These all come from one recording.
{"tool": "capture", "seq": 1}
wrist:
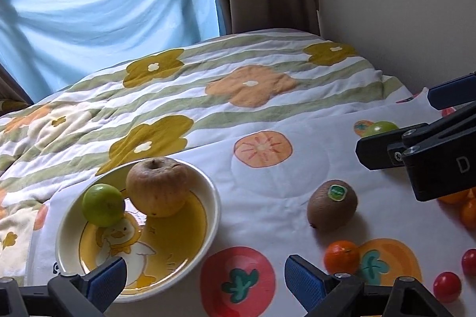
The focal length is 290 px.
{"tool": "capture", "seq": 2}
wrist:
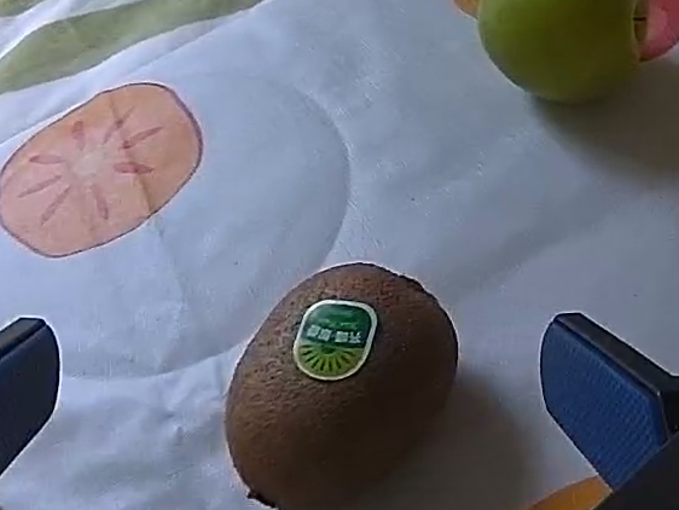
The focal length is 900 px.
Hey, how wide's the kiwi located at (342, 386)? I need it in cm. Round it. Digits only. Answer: 5
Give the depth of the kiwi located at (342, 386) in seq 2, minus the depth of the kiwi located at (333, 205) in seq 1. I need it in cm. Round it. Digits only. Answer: -8
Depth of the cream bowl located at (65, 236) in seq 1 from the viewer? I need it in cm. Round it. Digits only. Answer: 33
